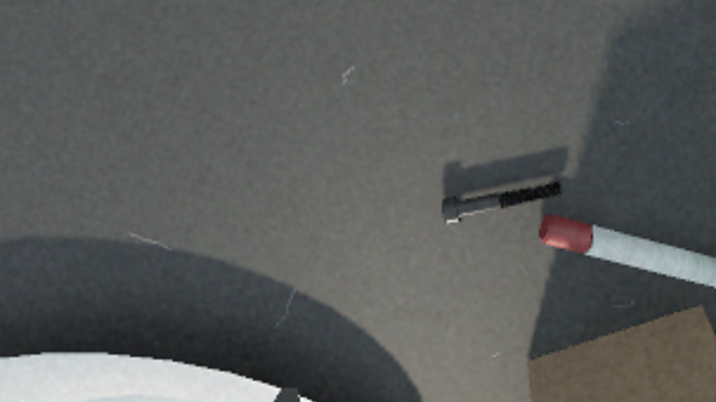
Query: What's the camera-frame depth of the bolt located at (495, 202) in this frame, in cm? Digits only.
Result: 16.1
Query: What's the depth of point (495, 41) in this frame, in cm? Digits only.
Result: 13.5
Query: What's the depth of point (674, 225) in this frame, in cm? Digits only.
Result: 16.6
